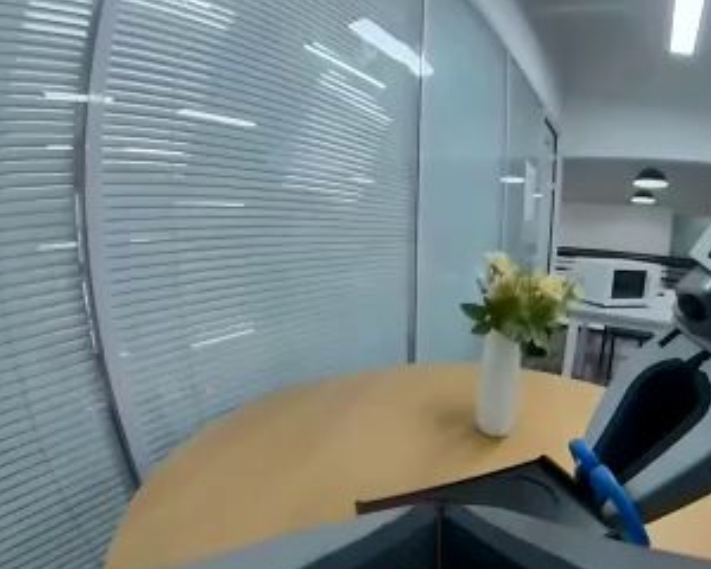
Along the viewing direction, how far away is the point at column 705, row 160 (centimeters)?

About 245.6 cm.

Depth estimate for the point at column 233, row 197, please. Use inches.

Close to 31.5 in.

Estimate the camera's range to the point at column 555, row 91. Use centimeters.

I'd say 281.8 cm.

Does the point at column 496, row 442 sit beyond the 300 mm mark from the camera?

Yes

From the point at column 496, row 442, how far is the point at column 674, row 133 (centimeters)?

Roughly 396.2 cm.

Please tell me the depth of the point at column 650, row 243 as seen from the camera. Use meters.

The point at column 650, row 243 sits about 4.869 m away.

